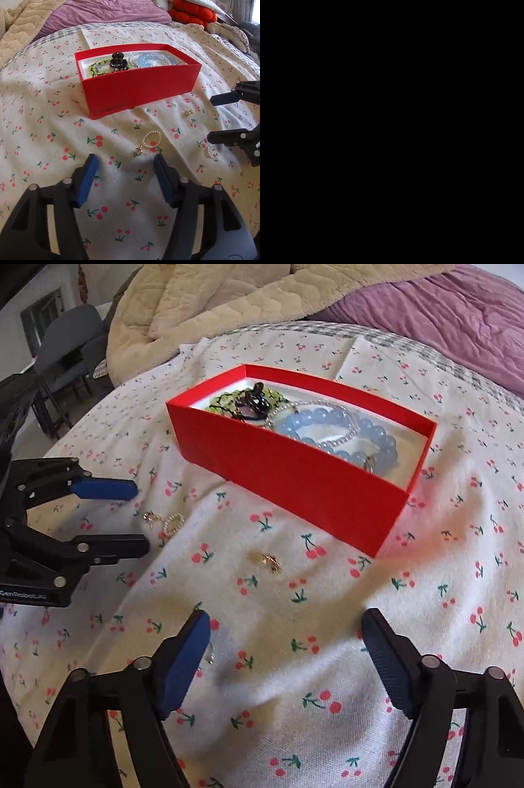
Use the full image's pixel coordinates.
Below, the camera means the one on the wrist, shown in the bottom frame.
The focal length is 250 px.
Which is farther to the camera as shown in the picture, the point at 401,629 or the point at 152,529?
the point at 152,529

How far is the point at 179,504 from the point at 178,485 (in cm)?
2.2

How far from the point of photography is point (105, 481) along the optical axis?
0.170 meters

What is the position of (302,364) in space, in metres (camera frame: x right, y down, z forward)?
(0.051, -0.230, 0.294)

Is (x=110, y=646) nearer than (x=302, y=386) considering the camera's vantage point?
Yes

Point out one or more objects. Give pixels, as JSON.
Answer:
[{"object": "beige blanket", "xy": [213, 300]}, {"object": "purple cover", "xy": [487, 332]}, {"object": "clear bead string", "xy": [318, 405]}, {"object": "blue bead bracelet", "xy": [326, 429]}]

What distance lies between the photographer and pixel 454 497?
0.480ft

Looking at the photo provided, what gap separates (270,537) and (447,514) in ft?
0.416

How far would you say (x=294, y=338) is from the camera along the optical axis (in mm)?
310

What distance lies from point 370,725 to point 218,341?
568 mm

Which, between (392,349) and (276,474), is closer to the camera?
(276,474)

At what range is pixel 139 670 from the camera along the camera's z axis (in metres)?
0.066

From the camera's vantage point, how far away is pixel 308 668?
102 mm

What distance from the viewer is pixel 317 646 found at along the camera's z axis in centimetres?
10.7

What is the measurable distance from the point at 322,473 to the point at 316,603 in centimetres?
6.6

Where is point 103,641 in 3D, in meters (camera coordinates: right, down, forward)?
(-0.100, 0.067, 0.118)

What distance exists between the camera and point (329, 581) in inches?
5.01

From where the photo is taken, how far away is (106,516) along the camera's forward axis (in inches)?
7.10
